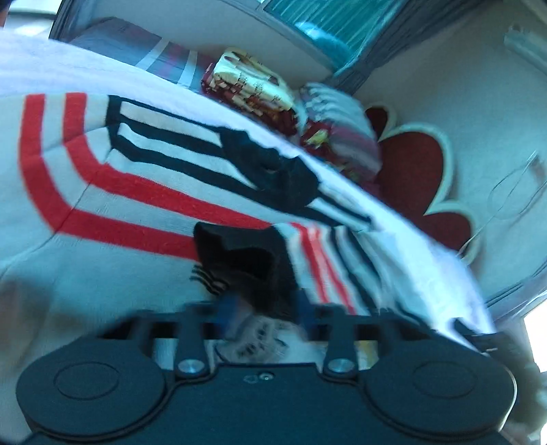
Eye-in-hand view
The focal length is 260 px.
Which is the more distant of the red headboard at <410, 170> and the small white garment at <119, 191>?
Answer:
red headboard
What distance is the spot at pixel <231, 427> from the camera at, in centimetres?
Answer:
4.2
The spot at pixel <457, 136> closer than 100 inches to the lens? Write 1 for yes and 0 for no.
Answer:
1
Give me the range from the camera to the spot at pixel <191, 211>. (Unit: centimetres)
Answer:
17.5
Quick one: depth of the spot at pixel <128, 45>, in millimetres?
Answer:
818
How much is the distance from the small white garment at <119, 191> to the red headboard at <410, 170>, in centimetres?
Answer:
164.5
